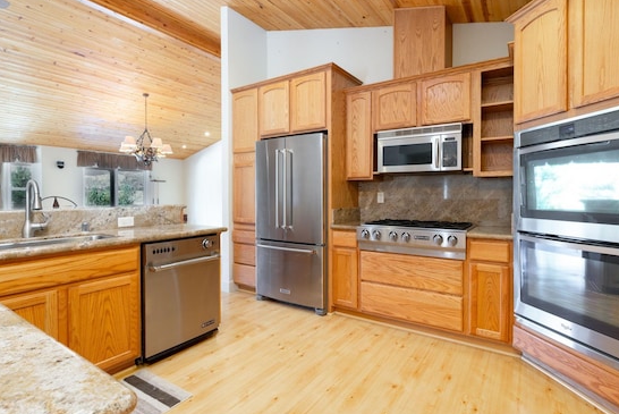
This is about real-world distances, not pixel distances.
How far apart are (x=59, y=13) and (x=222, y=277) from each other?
3545 mm

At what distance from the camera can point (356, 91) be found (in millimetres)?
3438

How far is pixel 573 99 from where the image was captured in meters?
1.94

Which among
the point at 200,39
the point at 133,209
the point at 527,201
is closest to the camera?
the point at 527,201

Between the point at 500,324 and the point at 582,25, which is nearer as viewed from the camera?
the point at 582,25

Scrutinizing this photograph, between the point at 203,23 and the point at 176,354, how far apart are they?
155 inches

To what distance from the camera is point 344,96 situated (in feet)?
11.5

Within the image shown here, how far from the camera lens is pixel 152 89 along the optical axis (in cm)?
598

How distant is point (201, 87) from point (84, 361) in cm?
645

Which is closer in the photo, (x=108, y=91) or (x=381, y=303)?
(x=381, y=303)

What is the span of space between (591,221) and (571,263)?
0.91 ft

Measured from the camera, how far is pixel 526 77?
7.41 ft

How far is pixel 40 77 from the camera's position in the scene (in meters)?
5.01

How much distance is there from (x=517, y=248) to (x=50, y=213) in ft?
10.5

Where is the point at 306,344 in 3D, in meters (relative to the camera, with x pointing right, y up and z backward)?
(-0.02, -1.08, -2.73)

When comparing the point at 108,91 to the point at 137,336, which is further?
the point at 108,91

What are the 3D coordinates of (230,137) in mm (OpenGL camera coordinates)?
(-915, 810, -4115)

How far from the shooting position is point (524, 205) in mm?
2251

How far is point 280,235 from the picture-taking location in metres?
3.58

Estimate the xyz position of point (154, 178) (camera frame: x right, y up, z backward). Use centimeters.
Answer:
(-419, 77, -965)

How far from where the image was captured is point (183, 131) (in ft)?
26.5

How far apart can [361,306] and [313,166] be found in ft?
4.58

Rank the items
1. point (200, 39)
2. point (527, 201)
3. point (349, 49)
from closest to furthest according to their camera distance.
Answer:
point (527, 201) → point (349, 49) → point (200, 39)
